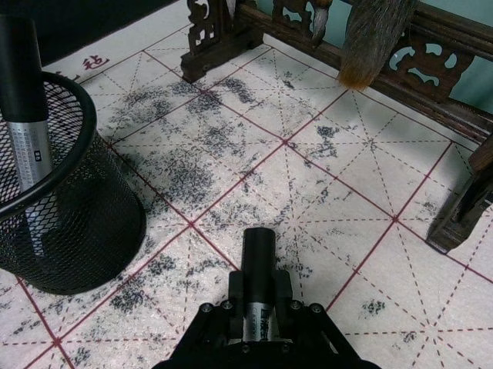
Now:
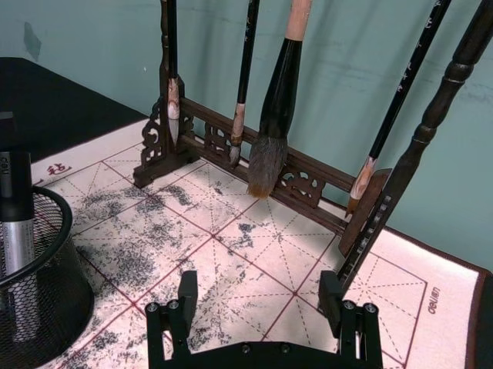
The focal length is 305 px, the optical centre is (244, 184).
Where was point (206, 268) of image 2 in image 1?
[278, 183]
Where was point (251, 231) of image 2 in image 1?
[334, 136]
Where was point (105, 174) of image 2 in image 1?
[149, 67]
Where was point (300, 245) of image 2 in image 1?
[401, 156]
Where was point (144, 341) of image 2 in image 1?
[206, 269]
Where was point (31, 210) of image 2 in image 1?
[45, 106]
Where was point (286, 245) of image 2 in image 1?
[381, 155]
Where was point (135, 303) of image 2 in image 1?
[192, 223]
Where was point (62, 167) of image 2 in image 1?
[99, 59]
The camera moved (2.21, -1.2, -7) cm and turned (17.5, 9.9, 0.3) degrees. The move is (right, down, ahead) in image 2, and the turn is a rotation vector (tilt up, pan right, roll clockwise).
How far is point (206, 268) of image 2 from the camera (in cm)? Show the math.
Same point in image 1: (278, 183)
Lens distortion: small
With the camera's turn undone = (278, 183) rotated by (-17.5, -9.9, -0.3) degrees = (225, 279)
Disparity in x = 225 - 206 = 19 px
Pixels from centre = 225 - 244 = -19 px
Depth = (focal length × move right - pixels from centre × move ahead) / disparity = (305 × 2.21 - (-19) × (-7)) / 19 = (674.05 - 133) / 19 = 541.05 / 19 = 28.5 cm
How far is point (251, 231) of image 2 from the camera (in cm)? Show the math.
Same point in image 1: (334, 136)
Lens distortion: small
With the camera's turn undone = (334, 136) rotated by (-17.5, -9.9, -0.3) degrees = (279, 230)
Disparity in x = 279 - 251 = 28 px
Pixels from centre = 279 - 244 = 35 px
Depth = (focal length × move right - pixels from centre × move ahead) / disparity = (305 × 2.21 - 35 × (-7)) / 28 = (674.05 - (-245)) / 28 = 919.05 / 28 = 32.8 cm
